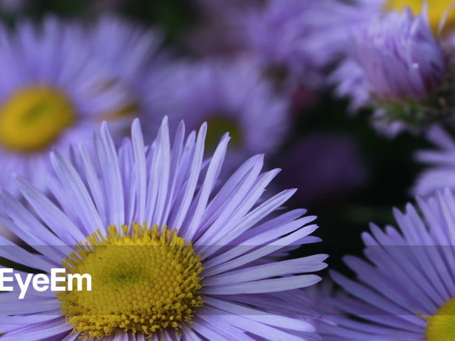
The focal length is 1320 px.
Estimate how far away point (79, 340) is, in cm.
14.6
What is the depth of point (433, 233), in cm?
14.7
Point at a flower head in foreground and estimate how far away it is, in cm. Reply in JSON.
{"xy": [141, 296], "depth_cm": 14.4}
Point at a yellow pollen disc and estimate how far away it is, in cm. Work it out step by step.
Pixel: (132, 282)
Edges: (59, 298), (203, 265)
Span in the image = sqrt((203 - 59)**2 + (298 - 265)**2) = 148 px
Actual span ~ 1.6 cm
Depth = focal length * actual span / span in the image = 1320 * 1.6 / 148 = 14.3 cm
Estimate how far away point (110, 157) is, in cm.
15.1
